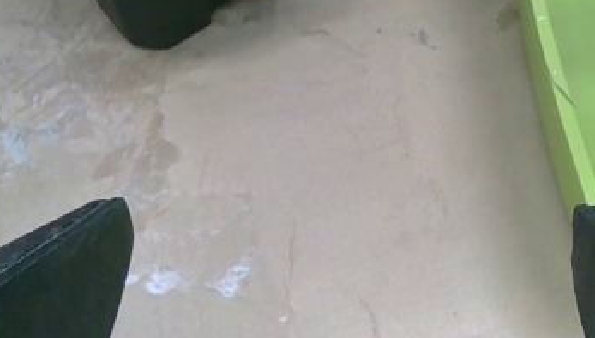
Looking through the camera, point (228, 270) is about 41.0 centimeters away.
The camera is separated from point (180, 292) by 40.5 centimeters.
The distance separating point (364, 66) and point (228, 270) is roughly 15.0 centimeters.
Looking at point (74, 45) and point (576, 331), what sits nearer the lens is point (576, 331).
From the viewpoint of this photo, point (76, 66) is 45.7 centimeters away.
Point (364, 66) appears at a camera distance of 46.1 centimeters.
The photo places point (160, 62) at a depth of 45.9 centimeters.
